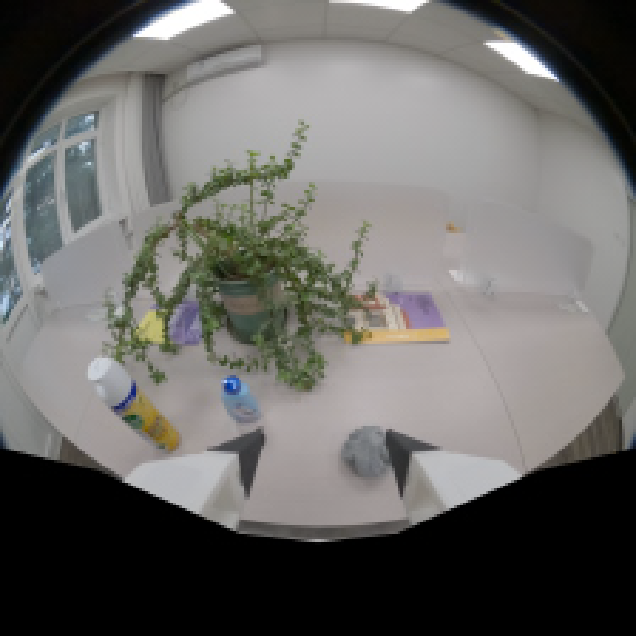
**Estimate the true distance between the spot at (137, 180) and the spot at (220, 432). Give it in millimetres. Answer in a sentence.**
Taking depth into account, the spot at (137, 180) and the spot at (220, 432) are 2272 mm apart.

**Of the spot at (327, 134) and the plant at (245, 271), which has the smaller depth? Answer in a sentence. Don't guess: give 'not visible' if it isn't shown.**
Looking at the spot at (327, 134) and the plant at (245, 271), what sits nearer the lens is the plant at (245, 271).

**Guess how far the spot at (137, 342) is from the lens. Give it in millimetres. Answer in a sentence.**
The spot at (137, 342) has a depth from the camera of 428 mm.

**What depth does the camera see the pale table at (498, 384) at? Give it in millimetres. Answer in a sentence. Don't guess: give 'not visible' if it isn't shown.**
From the lens, the pale table at (498, 384) is about 427 mm away.

**Locate the dark pot and estimate the distance from the camera (millimetres). Don't guess: give 'not visible' if it isn't shown.**
(245, 305), 479 mm

